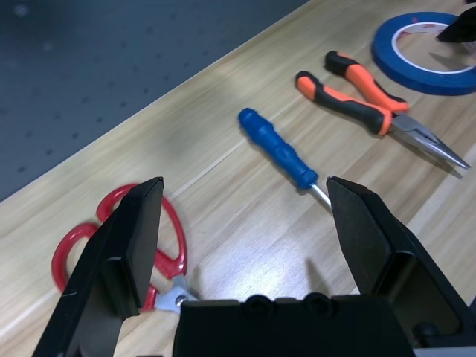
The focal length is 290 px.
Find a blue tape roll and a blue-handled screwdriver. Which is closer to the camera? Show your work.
Blue tape roll: pixel (430, 82), depth ≈ 28.0 cm
Blue-handled screwdriver: pixel (260, 130), depth ≈ 25.3 cm
Compare the depths: 25.3 < 28.0
Closer: blue-handled screwdriver
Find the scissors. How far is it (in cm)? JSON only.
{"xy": [169, 300], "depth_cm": 19.1}
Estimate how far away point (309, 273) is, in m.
0.204
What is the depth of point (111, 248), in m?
0.082
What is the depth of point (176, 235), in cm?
22.2
